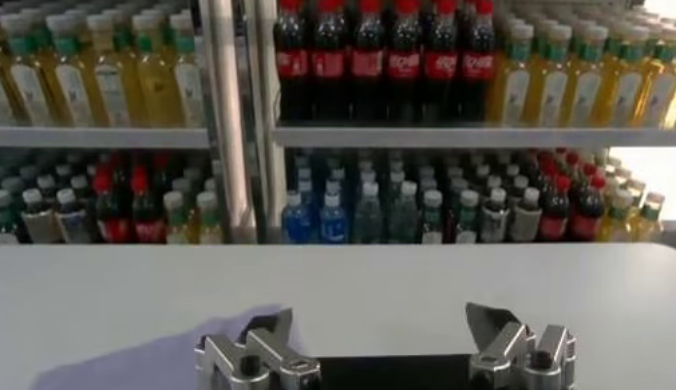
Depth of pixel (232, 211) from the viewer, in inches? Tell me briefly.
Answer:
From the lens, pixel (232, 211) is about 32.5 inches away.
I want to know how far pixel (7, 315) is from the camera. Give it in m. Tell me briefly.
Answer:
Seen from the camera, pixel (7, 315) lies at a depth of 0.311 metres.
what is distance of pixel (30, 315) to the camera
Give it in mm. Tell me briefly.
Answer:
Measured from the camera, pixel (30, 315) is 310 millimetres away.
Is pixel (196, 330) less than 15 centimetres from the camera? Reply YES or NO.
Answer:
NO
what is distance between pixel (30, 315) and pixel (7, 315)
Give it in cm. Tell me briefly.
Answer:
The real-world distance between pixel (30, 315) and pixel (7, 315) is approximately 1.5 centimetres.
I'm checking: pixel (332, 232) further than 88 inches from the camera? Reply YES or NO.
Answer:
NO
